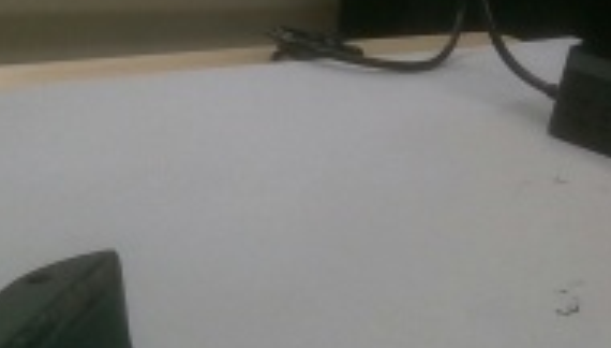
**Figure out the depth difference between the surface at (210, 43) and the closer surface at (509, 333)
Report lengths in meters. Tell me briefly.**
Roughly 1.518 m.

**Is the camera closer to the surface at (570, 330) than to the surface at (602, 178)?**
yes

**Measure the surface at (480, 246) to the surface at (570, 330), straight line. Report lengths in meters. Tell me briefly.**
I get 0.063 m.

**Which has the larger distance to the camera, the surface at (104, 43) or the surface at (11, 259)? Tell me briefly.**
The surface at (104, 43), by depth.

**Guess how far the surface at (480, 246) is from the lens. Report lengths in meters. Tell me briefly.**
Somewhere near 0.305 m.

